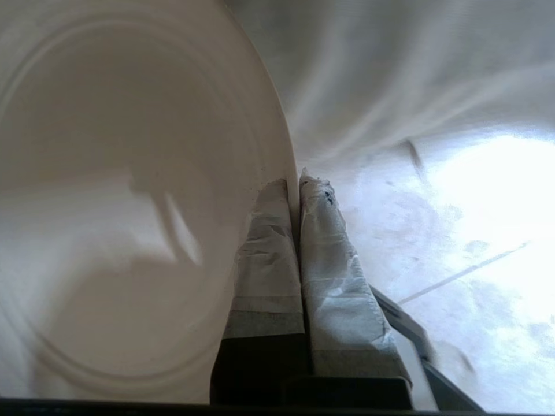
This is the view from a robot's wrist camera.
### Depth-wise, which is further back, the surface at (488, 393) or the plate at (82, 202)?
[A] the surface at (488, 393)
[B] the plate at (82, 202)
A

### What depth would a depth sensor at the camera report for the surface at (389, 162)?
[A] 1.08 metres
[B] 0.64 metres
B

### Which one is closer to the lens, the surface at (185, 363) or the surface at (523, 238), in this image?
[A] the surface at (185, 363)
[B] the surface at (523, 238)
A

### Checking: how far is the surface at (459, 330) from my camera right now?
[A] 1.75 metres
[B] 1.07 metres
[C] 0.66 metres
C

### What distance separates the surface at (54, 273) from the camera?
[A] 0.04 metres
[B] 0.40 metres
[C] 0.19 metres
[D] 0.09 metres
C

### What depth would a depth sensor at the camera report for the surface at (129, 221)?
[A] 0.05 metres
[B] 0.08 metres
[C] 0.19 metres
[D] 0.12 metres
C

